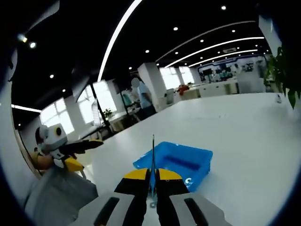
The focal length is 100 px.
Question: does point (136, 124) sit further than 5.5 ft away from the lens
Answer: no

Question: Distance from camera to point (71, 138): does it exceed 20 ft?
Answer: no

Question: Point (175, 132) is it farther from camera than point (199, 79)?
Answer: no

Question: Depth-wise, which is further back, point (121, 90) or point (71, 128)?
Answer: point (71, 128)

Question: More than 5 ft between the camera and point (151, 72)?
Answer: yes

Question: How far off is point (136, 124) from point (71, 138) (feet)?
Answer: 13.4 ft

